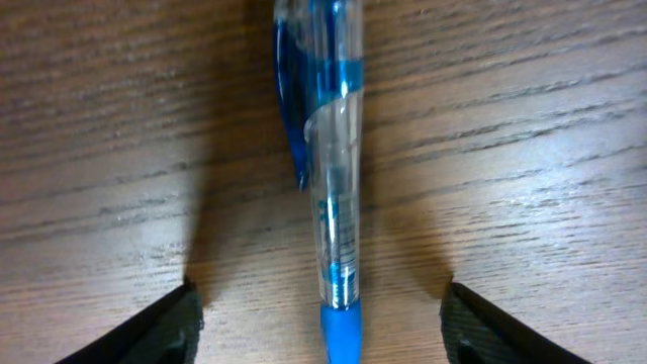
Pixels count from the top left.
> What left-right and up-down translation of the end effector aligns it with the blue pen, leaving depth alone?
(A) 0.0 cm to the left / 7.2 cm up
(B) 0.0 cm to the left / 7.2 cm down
(A) 0.0 cm to the left / 7.2 cm up
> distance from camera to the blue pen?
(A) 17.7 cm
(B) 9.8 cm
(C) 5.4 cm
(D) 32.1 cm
(C) 5.4 cm
